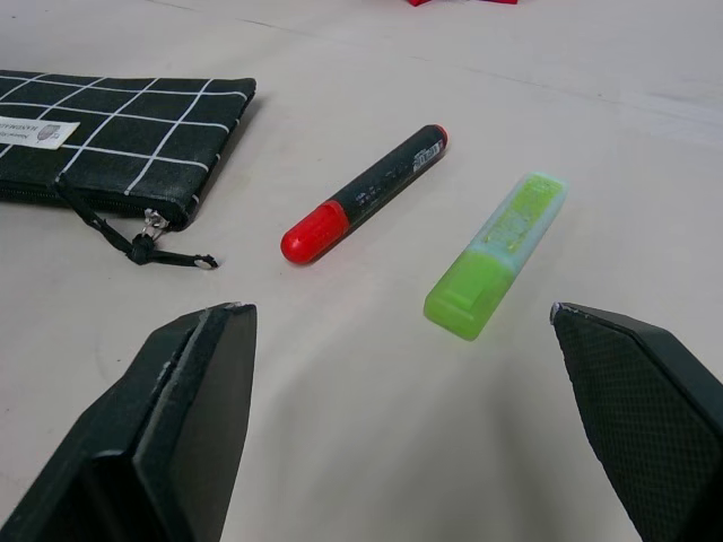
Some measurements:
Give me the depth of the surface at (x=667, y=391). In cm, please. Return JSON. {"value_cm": 6.5}
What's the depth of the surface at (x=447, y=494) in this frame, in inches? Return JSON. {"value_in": 5.3}
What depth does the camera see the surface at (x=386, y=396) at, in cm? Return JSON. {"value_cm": 15.8}
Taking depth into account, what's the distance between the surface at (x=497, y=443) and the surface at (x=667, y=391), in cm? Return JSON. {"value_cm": 8.8}
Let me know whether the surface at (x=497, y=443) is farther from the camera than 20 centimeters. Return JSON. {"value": false}
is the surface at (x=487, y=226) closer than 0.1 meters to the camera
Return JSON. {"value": false}
